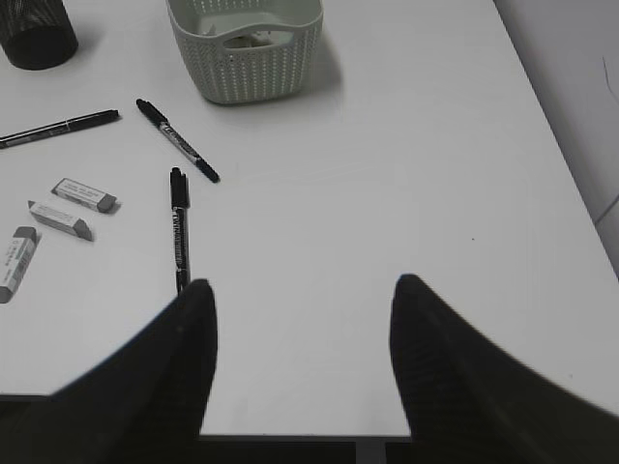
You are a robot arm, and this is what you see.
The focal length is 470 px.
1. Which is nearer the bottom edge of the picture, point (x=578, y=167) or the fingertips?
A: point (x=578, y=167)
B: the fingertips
B
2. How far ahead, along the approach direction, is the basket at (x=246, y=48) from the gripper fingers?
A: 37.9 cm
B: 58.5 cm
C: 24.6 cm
A
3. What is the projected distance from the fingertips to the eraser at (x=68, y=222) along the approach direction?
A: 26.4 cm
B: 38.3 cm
A
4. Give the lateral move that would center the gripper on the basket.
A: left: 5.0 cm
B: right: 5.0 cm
A
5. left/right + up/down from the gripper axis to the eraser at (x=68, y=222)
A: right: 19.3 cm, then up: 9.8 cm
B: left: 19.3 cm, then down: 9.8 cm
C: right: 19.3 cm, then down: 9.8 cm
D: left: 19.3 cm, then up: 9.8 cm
B
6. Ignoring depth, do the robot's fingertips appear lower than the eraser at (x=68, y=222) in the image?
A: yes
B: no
A
